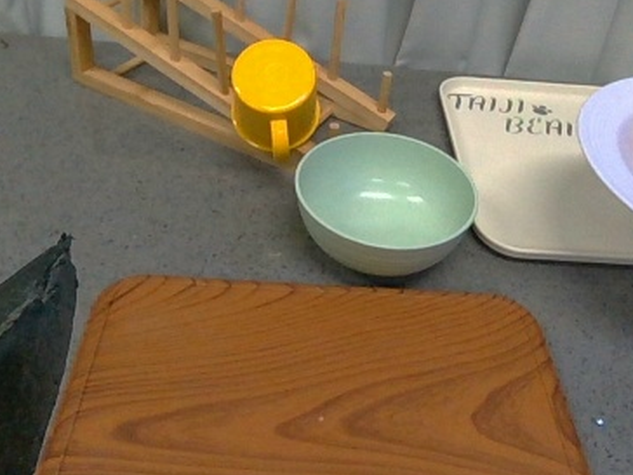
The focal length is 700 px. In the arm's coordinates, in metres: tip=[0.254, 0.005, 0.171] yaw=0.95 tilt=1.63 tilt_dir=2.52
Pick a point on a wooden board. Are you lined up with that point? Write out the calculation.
Wooden board: at (235, 413)
Where the gripper would land if lowered straight down: below the image
Offset right in the image ≈ -0.035 m
Offset up in the image ≈ 0.207 m
Image right, in the arm's axes = (cos(yaw), sin(yaw)) = (cos(0.95), sin(0.95)) = (0.582, 0.813)
Image up, in the arm's axes = (-sin(yaw), cos(yaw)) = (-0.813, 0.582)
Move = offset right * image right + offset up * image up = -0.035 * (0.582, 0.813) + 0.207 * (-0.813, 0.582) = (-0.189, 0.092) m
Goal = tip + move = (0.254, 0.005) + (-0.189, 0.092) = (0.065, 0.097) m
Distance to move = sqrt((-0.189)^2 + 0.092^2) = 0.210 m
Lined up (within 0.02 m)? 0.210 >= 0.02, so no
